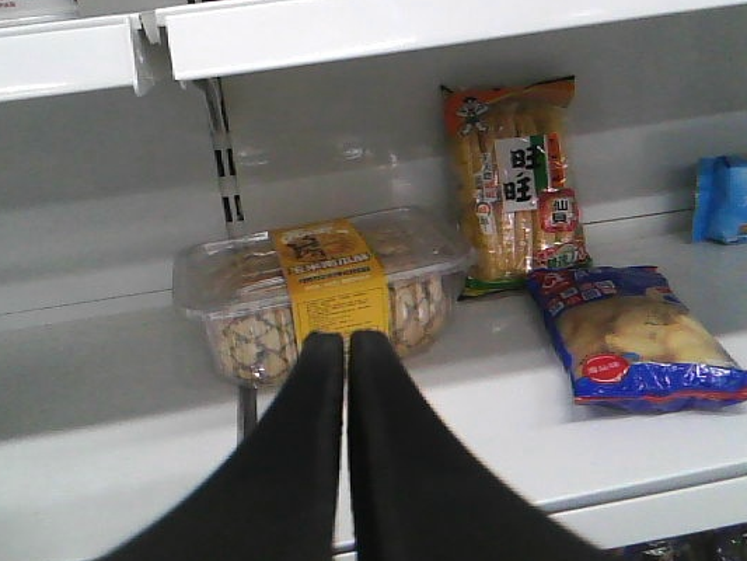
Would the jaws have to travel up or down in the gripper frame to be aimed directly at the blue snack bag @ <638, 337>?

Shift down.

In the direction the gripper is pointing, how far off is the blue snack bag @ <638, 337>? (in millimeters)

The blue snack bag @ <638, 337>: 325 millimetres.

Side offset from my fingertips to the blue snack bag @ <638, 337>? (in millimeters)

About 212 millimetres to the right, I think.

